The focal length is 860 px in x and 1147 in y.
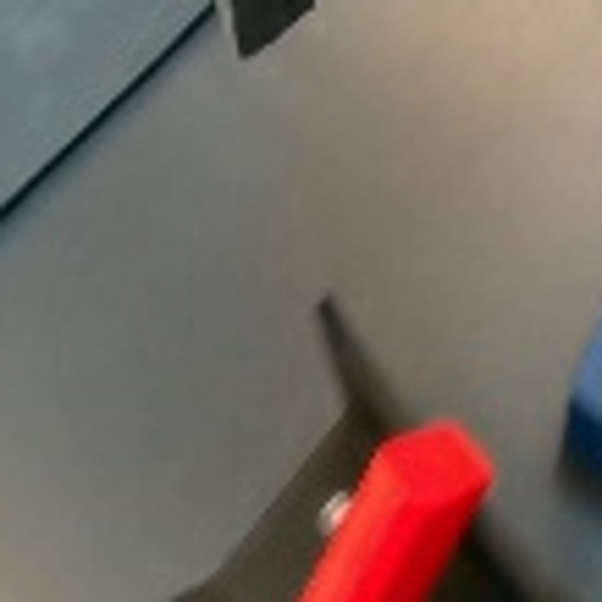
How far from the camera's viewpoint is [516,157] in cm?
37.3

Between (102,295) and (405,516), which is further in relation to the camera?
(102,295)

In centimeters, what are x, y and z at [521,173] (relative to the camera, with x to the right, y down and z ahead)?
(9.6, -4.2, 36.9)

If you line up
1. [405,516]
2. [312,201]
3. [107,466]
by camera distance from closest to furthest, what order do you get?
[405,516], [107,466], [312,201]

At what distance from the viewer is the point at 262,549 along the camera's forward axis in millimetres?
329

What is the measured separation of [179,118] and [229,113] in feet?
0.078

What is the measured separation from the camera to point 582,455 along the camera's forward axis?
31.2 centimetres

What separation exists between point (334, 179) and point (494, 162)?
71mm

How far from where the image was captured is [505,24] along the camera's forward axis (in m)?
0.398

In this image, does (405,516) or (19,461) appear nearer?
(405,516)

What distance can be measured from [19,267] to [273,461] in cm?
14.1

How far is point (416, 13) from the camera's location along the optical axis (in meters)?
0.409

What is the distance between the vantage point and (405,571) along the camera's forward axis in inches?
9.44

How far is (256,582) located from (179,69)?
0.642 ft

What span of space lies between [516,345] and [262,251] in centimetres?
11.4

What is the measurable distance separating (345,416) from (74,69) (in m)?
0.180

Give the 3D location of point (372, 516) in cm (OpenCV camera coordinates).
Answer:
(1.9, 4.3, 22.6)

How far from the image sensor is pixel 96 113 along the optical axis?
1.366ft

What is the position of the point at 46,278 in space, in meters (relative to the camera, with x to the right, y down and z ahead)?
(-0.112, -0.007, 0.398)

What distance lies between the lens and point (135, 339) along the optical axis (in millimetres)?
378

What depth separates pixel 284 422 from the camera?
1.154 ft

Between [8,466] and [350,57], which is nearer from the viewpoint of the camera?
[8,466]

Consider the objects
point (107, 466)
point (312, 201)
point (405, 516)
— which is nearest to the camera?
point (405, 516)
